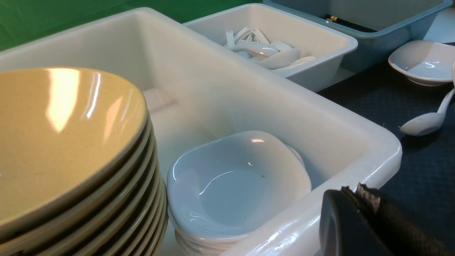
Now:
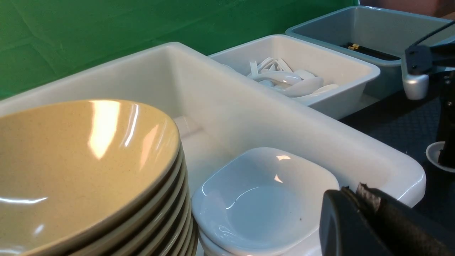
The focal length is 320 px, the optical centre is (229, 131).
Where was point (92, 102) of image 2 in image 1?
[49, 70]
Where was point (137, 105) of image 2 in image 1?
[99, 74]
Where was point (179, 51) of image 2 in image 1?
[150, 17]
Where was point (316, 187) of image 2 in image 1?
[291, 161]
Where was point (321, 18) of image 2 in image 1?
out of view
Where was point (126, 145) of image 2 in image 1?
[88, 118]
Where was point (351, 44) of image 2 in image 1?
[329, 16]
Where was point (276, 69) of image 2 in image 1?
[253, 40]
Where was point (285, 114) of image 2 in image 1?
[261, 85]
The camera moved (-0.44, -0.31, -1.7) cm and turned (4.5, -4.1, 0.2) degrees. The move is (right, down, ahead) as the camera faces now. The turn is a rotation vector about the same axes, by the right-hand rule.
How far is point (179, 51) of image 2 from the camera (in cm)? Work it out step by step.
Match in image 1: (150, 17)
Lens distortion: small
Without the rotation = (150, 17) rotated by (-4.5, 4.1, -0.2) degrees = (175, 46)
Parallax in y = 46 - 51 = -5 px, too small to triangulate
Depth by eye ~ 57.3 cm
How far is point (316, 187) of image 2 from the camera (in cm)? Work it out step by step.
Match in image 1: (291, 161)
Lens distortion: small
Without the rotation = (291, 161) rotated by (-4.5, 4.1, -0.2) degrees = (316, 187)
Parallax in x = 316 - 316 = 0 px, too small to triangulate
Depth by eye ~ 30.6 cm
